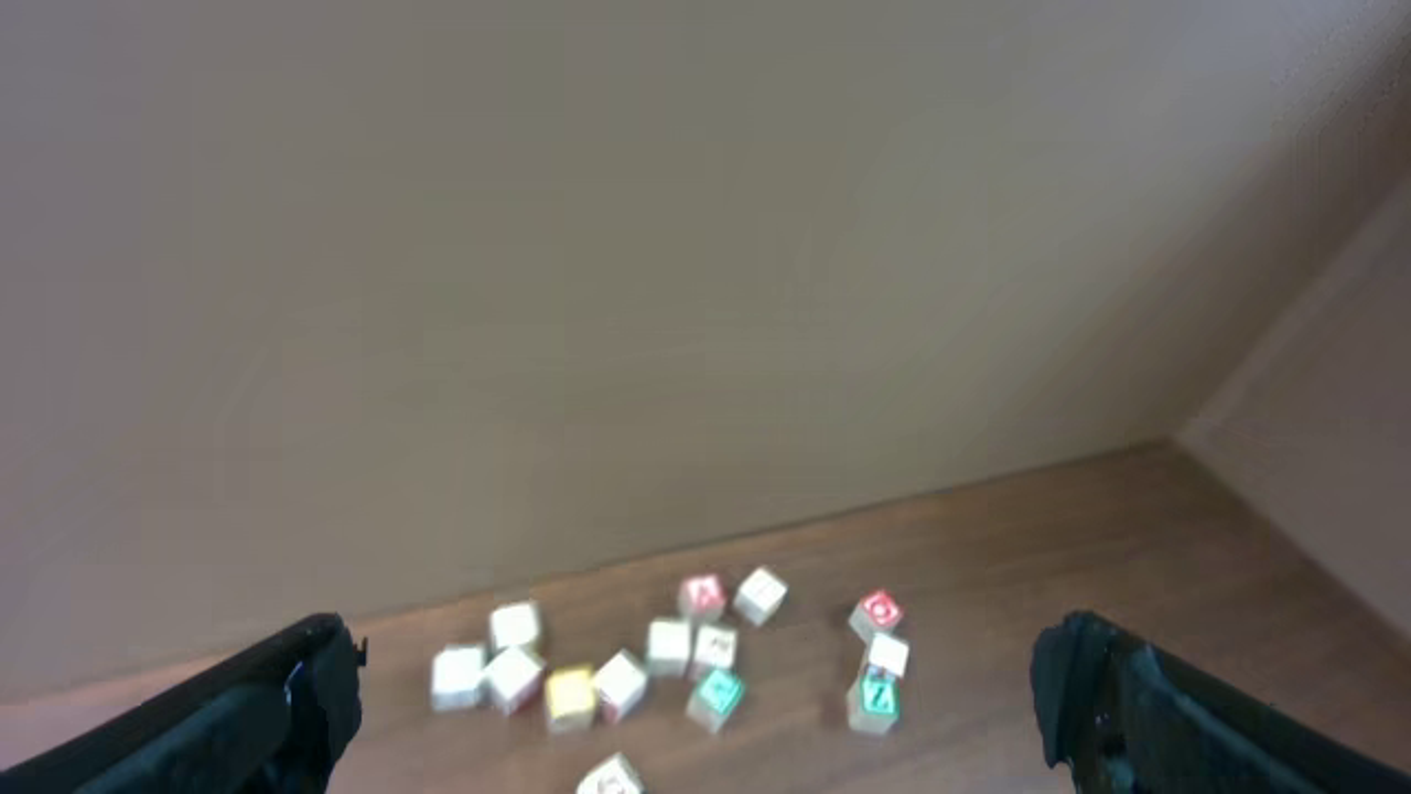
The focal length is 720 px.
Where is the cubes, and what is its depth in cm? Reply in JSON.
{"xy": [711, 700], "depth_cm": 51.9}
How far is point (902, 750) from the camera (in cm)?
54.8
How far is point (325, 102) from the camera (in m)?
0.30
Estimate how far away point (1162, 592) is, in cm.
72.1
